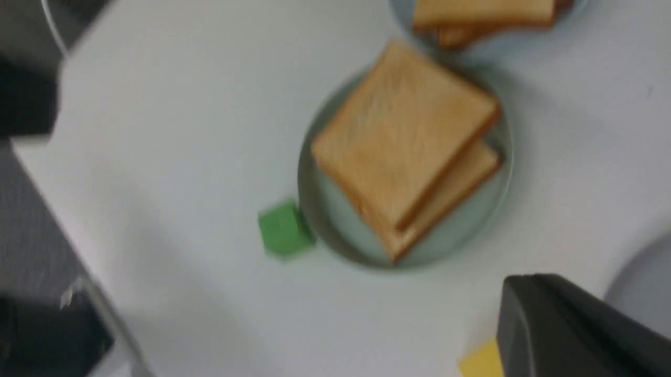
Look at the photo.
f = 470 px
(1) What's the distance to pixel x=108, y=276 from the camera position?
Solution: That's 51.2cm.
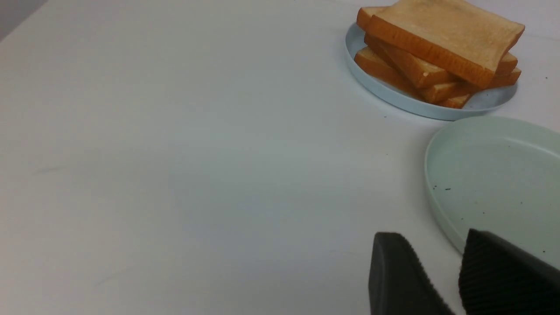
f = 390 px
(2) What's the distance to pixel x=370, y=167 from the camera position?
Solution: That's 31.3cm.
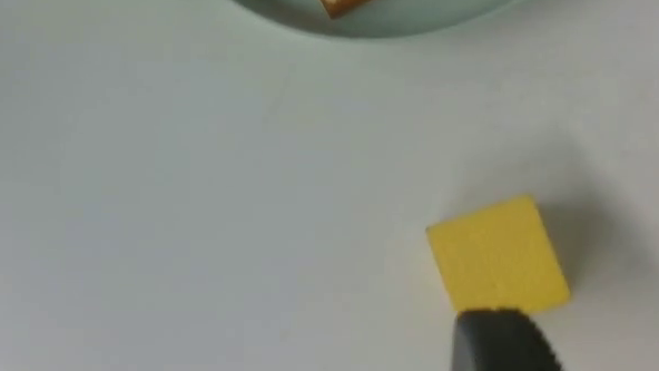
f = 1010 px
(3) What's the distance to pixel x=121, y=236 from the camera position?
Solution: That's 37.9cm.
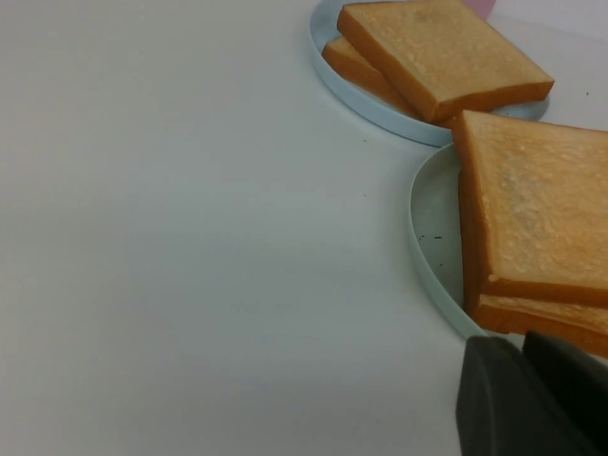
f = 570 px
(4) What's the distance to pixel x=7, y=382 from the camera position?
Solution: That's 20.4cm.
